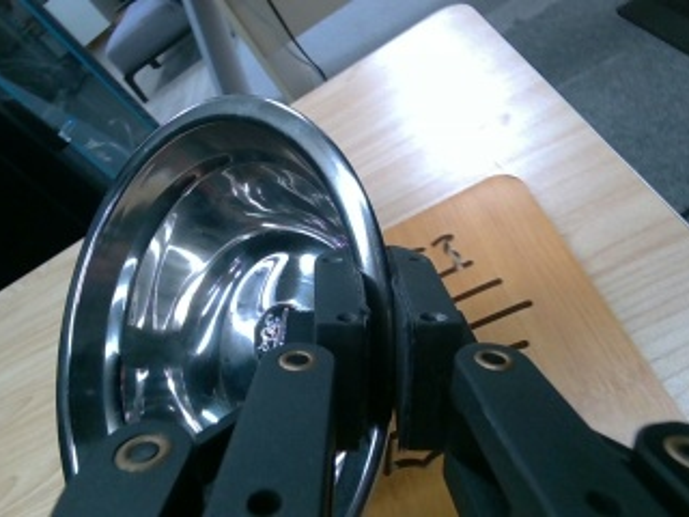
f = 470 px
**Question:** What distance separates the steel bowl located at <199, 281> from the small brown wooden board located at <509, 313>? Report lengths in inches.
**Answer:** 4.9

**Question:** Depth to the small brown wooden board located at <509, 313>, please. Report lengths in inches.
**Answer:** 7.1

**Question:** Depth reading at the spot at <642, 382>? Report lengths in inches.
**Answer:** 5.7

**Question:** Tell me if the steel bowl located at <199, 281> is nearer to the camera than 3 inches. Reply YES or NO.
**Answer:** NO

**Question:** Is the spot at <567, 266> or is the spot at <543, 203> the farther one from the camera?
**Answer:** spot at <543, 203>

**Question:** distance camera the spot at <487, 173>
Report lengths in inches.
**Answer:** 9.1

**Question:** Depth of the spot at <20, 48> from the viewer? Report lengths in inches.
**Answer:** 59.3

